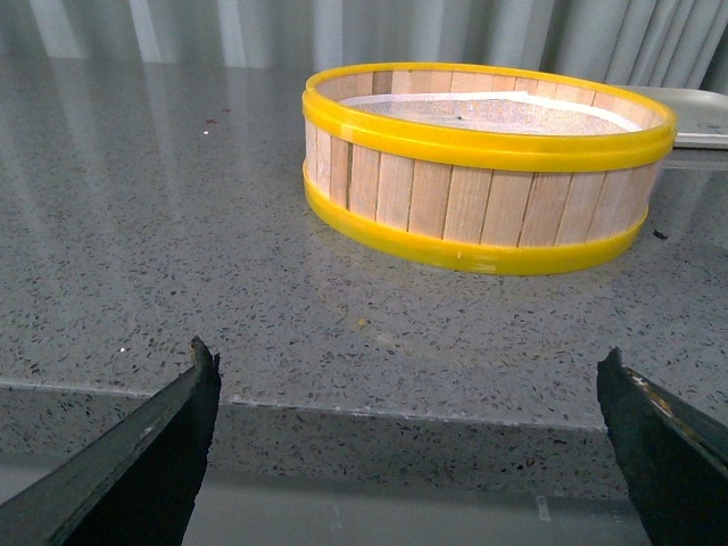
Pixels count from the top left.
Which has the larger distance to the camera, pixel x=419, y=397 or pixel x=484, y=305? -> Pixel x=484, y=305
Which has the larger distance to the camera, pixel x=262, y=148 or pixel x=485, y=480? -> Pixel x=262, y=148
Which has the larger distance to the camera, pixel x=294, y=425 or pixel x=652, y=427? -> Pixel x=294, y=425
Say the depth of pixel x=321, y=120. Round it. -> 23 centimeters
